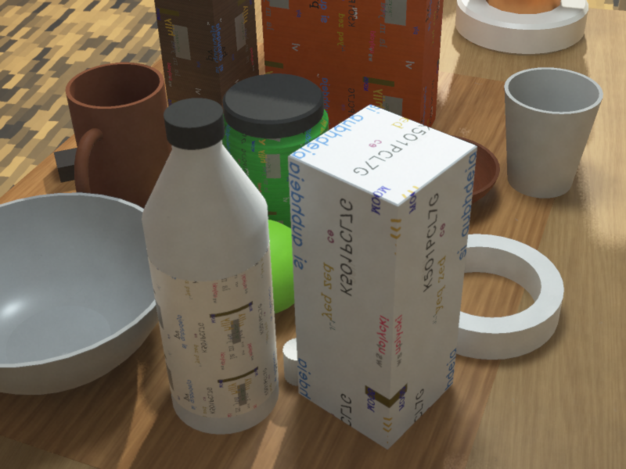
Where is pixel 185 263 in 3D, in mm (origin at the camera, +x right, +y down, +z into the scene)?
(-67, 15, 480)

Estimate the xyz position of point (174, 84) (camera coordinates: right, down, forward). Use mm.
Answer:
(-131, -142, 861)

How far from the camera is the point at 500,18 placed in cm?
95.0

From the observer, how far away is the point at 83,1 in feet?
8.987

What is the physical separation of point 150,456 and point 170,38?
422 millimetres

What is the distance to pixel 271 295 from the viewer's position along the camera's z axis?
52.9cm

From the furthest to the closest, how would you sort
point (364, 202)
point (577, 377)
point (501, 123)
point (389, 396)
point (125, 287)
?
point (501, 123) > point (125, 287) > point (577, 377) > point (389, 396) > point (364, 202)

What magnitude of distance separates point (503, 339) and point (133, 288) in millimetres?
257

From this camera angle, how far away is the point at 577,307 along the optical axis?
64.6 cm

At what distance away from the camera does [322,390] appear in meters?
0.564

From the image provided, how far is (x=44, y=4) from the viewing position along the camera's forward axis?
8.947 feet

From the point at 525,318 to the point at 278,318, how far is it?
0.556ft

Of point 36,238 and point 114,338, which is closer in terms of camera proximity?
point 114,338

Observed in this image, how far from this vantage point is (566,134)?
705mm

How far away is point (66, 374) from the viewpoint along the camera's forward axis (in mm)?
536

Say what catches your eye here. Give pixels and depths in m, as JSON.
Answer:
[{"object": "bottle", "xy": [211, 277], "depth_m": 0.485}, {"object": "bowl", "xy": [70, 290], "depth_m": 0.660}]

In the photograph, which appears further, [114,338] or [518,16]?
[518,16]

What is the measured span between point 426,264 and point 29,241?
315 mm
